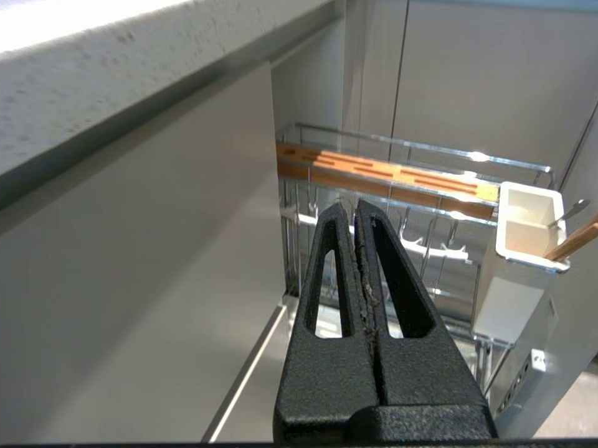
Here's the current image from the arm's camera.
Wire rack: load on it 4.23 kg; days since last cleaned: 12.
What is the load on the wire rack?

4.23 kg

Between point 438,63 and the pulled-out dish rack @ 413,187, how far is it?

about 0.24 metres

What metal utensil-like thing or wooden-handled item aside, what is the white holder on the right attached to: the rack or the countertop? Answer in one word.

Rack

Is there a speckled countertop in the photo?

Yes, at the upper left

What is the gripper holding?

Nothing

